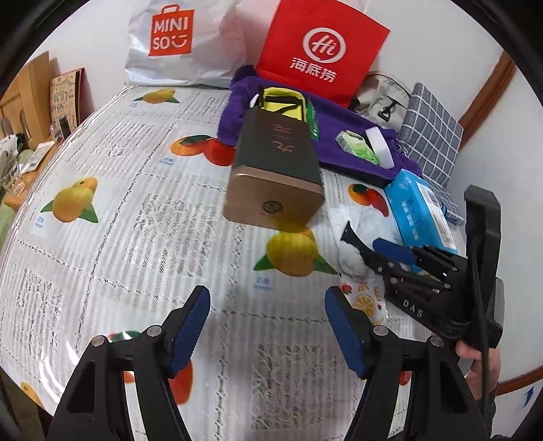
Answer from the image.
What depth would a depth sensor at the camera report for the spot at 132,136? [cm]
About 21.3 cm
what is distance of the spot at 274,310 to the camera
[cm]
About 16.6 cm
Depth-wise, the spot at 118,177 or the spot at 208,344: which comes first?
The spot at 208,344
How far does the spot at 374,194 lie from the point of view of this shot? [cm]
About 30.1 cm
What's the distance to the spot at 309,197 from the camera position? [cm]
About 16.7 cm
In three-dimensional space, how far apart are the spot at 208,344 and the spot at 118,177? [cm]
About 19.3 cm
